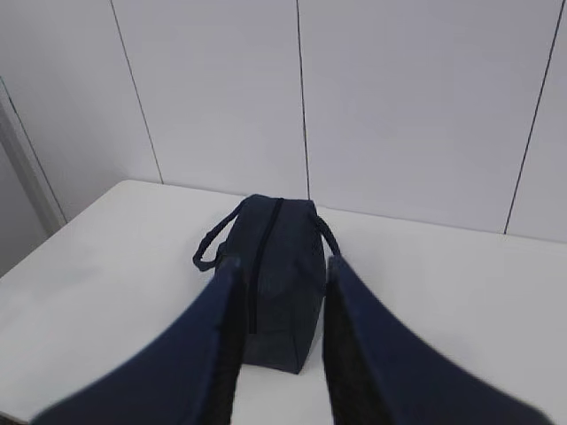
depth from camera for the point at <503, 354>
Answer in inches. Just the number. 24.0
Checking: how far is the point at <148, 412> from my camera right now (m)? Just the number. 0.057
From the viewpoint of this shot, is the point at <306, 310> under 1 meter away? Yes
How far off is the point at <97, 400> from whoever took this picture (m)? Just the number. 0.061
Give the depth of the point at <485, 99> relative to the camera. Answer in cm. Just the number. 68.1
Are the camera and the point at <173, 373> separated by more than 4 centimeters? Yes
